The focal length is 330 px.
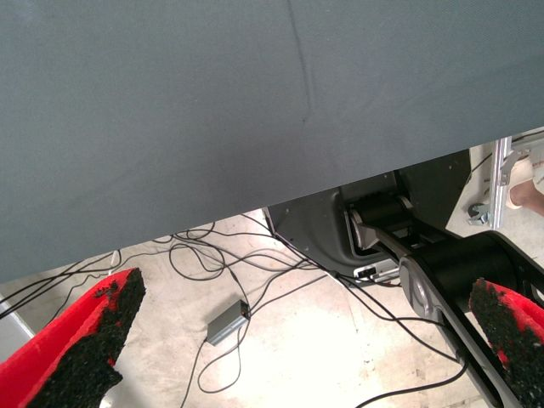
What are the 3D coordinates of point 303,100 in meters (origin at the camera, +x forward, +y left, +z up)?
(0.269, -0.021, 0.087)

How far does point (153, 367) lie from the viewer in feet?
4.655

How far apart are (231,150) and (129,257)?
102.6cm

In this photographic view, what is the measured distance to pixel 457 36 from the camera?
263mm

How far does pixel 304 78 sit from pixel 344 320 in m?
1.344

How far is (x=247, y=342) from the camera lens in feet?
4.660

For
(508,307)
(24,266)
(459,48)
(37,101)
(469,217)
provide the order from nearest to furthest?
(508,307)
(37,101)
(459,48)
(24,266)
(469,217)

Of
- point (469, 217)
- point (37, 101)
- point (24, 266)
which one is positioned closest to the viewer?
point (37, 101)

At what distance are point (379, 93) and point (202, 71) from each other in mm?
144

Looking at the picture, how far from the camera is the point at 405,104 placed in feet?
0.928

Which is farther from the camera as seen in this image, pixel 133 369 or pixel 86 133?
pixel 133 369

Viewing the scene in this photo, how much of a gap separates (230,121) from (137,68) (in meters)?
0.077

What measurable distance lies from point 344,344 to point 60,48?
1.547 metres

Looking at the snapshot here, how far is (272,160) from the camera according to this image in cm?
28.9

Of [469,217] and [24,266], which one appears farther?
[469,217]

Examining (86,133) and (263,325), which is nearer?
(86,133)

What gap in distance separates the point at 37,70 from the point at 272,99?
168mm

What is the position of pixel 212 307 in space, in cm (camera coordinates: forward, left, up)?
(131.2, 25.9, -39.1)

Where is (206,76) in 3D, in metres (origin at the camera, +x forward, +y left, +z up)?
(0.250, 0.054, 0.099)

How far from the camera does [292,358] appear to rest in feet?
4.940

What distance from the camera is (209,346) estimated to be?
140.6 cm

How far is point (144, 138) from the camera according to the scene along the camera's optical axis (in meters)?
0.264

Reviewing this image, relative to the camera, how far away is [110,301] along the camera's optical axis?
7.8 centimetres
